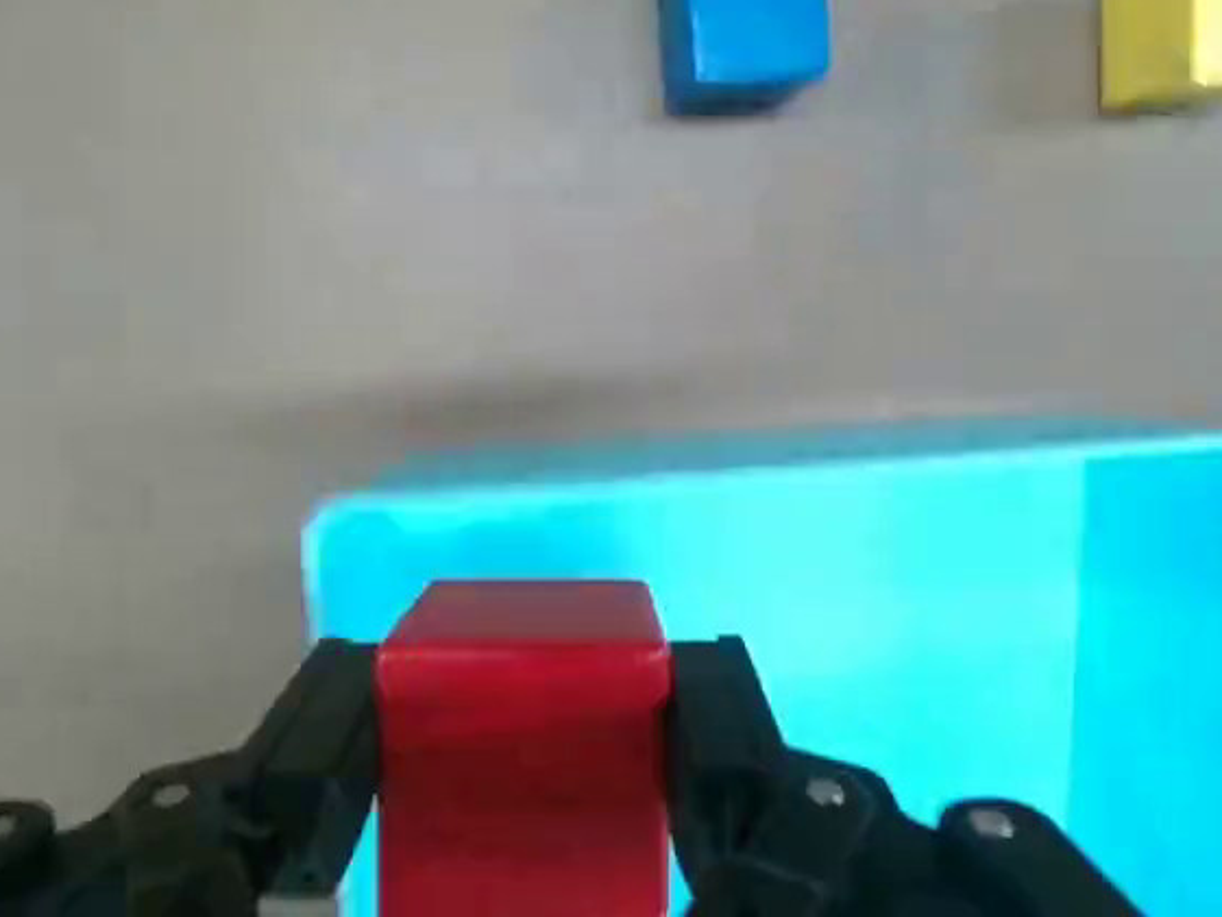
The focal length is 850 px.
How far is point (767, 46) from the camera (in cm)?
28.2
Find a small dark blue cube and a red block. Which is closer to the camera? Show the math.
Small dark blue cube: at (741, 1), depth: about 28.0 cm
Red block: at (519, 689), depth: about 12.4 cm
Compare the depths: 12.4 < 28.0
Closer to the camera: red block
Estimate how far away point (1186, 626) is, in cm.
31.8
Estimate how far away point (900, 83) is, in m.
0.338
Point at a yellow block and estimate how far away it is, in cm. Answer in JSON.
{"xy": [1192, 14], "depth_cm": 29.9}
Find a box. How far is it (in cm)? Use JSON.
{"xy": [1018, 610], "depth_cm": 37.4}
